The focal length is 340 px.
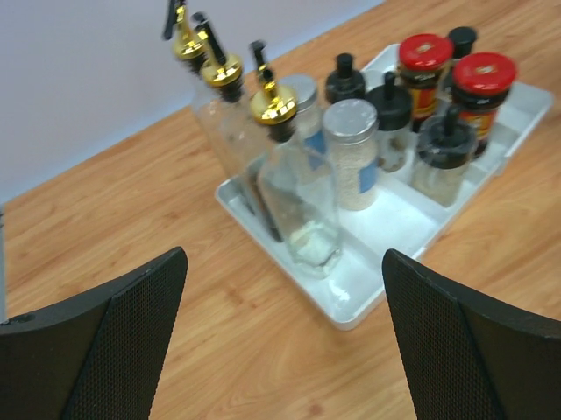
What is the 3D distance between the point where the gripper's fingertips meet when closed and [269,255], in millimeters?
300

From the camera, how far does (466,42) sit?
0.467 m

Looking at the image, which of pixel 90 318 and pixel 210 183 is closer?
pixel 90 318

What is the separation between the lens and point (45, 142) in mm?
627

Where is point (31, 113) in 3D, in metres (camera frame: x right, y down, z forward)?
(-0.440, -0.172, 0.585)

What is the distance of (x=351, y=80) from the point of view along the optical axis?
17.89 inches

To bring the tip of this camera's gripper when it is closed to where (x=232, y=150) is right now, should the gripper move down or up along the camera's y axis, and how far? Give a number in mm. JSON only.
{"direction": "up", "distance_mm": 81}

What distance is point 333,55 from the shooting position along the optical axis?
681 mm

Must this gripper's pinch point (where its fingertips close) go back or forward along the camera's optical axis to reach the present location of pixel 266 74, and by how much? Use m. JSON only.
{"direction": "forward", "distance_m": 0.068}

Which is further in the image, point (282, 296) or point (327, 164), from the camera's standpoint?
point (282, 296)

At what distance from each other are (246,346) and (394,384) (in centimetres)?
17.5

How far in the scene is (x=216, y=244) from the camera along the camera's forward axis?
19.86 inches

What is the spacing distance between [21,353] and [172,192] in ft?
1.781

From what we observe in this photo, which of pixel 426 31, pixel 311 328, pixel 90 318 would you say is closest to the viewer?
pixel 90 318

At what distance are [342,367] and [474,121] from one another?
33.5cm

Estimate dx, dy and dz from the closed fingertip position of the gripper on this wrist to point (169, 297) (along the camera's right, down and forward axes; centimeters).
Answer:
(-4.3, 1.2, -2.0)

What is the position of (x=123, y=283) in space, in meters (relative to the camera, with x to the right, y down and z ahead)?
(-0.049, 0.021, 0.102)

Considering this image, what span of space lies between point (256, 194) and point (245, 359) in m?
0.198

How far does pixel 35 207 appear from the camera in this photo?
62.7cm

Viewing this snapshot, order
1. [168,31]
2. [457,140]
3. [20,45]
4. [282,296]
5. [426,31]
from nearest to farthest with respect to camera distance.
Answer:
[168,31] < [457,140] < [282,296] < [20,45] < [426,31]

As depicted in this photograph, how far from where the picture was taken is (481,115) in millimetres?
406

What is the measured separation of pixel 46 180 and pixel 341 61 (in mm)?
610

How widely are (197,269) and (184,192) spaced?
0.148 metres

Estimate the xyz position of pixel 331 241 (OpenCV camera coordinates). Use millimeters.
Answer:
(52, 34, 393)

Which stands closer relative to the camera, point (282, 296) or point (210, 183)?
point (282, 296)

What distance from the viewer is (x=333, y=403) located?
36.7 cm

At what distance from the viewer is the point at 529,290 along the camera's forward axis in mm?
386
